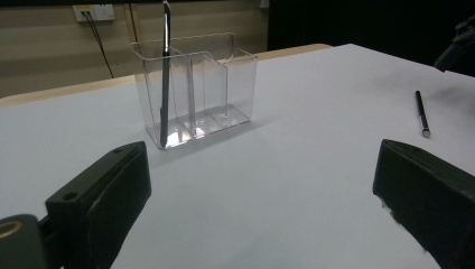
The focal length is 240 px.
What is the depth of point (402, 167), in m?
0.077
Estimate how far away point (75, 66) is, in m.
1.262
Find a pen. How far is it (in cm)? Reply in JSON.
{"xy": [426, 131], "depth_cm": 31.2}
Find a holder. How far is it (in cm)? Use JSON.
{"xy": [210, 67], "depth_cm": 24.7}
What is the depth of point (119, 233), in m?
0.069
